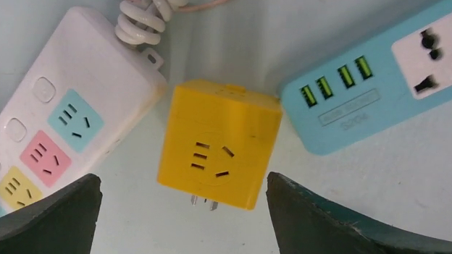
Looking at the gripper, is the white power strip off to its left or its right? Tell me briefly.
Relative to my fingers, the white power strip is on my left.
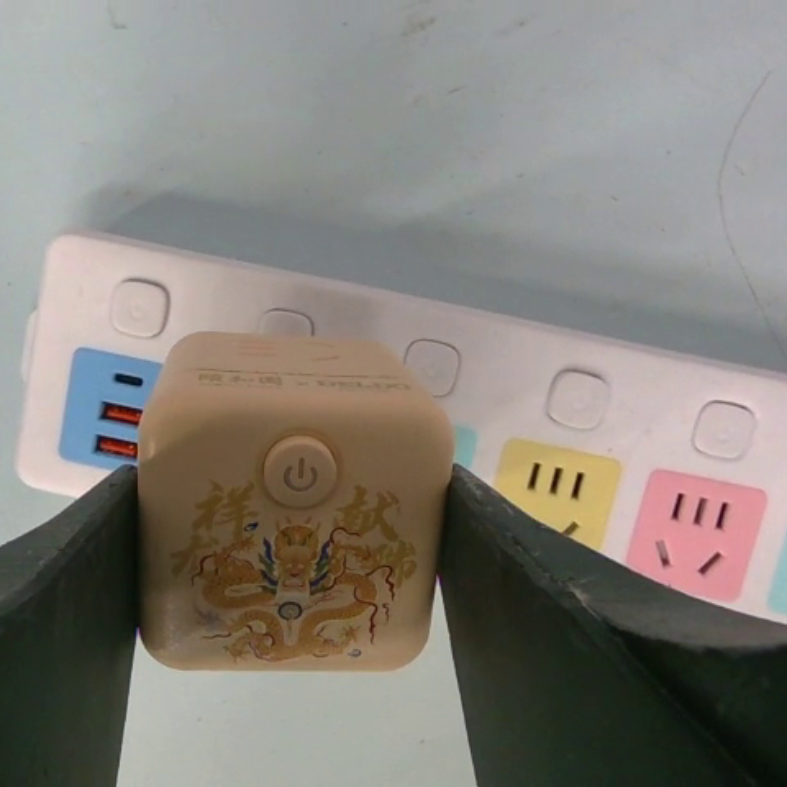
Looking at the gripper, is the white power strip off to its left or its right? Tell me briefly.
Relative to my fingers, the white power strip is on my right.
